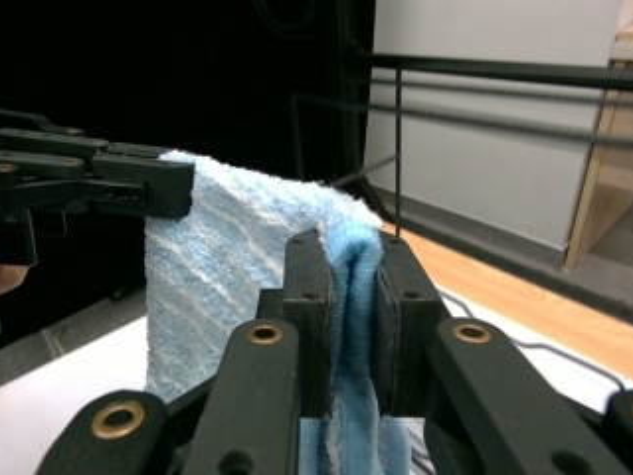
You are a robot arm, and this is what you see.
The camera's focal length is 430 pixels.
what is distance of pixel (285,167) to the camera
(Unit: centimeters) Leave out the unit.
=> 169.4
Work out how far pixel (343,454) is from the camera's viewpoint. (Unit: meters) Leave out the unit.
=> 0.091
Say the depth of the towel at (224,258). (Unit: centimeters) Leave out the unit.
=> 17.2
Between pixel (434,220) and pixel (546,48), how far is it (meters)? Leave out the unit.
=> 0.747
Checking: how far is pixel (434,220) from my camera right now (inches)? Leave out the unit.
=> 69.8
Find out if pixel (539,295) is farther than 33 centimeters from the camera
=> Yes
